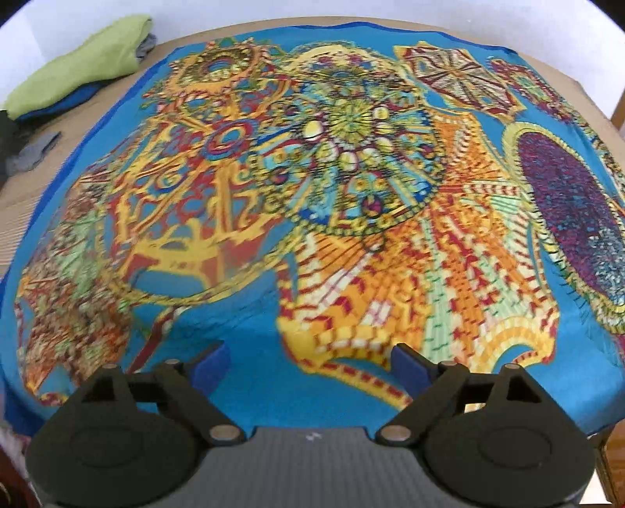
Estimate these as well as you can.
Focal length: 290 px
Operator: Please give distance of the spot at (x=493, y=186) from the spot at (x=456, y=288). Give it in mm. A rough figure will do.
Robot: 117 millimeters
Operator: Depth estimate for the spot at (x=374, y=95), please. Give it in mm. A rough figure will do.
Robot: 294 millimeters
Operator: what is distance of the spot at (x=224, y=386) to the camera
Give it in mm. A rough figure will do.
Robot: 159 millimeters
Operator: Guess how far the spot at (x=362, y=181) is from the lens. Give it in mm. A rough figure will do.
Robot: 226 millimeters
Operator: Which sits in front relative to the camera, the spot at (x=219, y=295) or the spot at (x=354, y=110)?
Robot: the spot at (x=219, y=295)
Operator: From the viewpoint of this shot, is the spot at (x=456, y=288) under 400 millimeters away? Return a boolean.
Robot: true
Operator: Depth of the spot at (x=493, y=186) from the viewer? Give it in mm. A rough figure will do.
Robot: 217 millimeters
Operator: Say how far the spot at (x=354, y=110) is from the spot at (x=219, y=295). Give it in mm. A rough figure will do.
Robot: 239 millimeters
